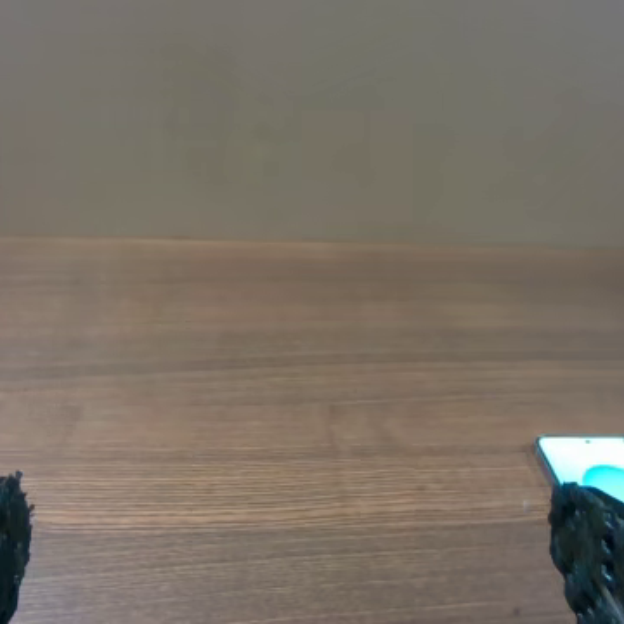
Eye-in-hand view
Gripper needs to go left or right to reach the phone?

Right.

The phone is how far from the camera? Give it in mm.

345mm.

